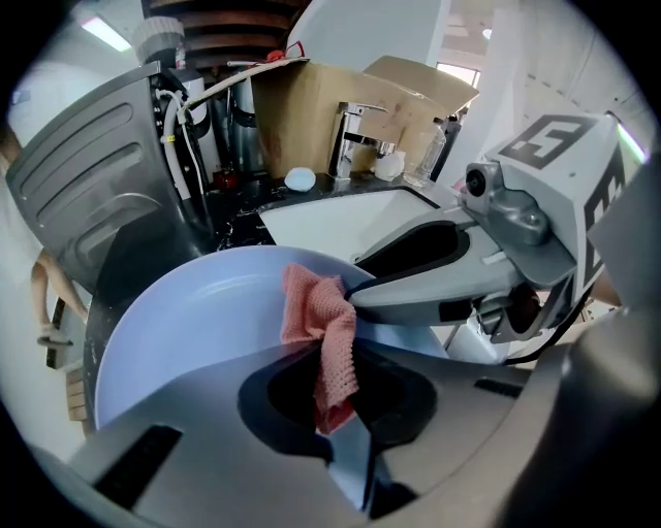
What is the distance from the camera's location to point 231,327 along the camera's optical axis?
0.369 feet

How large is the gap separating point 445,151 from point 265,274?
6.159 feet

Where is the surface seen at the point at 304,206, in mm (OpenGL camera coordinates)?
(-55, 111, -286)

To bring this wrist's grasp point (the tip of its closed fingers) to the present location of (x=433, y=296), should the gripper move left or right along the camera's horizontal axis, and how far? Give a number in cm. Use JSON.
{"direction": "right", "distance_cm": 4.4}

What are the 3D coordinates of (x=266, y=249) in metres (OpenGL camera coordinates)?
(-0.057, 0.014, -0.130)

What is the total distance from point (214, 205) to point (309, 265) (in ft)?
0.73

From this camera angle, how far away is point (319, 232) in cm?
34.5

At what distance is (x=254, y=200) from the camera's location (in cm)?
24.3

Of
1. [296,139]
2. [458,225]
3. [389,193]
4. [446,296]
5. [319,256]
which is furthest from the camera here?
[389,193]

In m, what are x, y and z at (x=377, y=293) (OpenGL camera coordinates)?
(0.028, -0.018, -0.094)

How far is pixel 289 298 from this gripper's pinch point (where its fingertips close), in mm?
49

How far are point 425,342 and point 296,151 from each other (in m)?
0.45

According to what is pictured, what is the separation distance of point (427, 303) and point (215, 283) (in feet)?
0.52

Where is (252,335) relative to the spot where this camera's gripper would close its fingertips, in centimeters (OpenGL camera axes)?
(-7.4, -0.5, -0.4)

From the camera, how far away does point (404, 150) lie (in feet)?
1.36

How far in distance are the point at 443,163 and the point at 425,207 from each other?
140.9 cm

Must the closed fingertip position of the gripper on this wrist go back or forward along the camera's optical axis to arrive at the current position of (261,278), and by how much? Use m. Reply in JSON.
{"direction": "forward", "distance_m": 0.024}

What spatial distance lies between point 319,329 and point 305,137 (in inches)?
15.62

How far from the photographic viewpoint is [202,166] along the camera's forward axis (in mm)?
635

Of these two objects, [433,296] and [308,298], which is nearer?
[433,296]

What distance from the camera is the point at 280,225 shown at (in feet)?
0.89

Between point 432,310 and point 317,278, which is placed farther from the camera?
point 317,278

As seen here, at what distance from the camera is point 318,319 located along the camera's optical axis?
106 millimetres

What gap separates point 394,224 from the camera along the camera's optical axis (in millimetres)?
432

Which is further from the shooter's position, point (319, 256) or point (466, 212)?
point (319, 256)

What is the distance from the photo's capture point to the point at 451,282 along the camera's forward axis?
6.9 cm

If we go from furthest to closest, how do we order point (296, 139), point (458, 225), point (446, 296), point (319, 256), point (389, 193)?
point (389, 193) → point (296, 139) → point (319, 256) → point (458, 225) → point (446, 296)
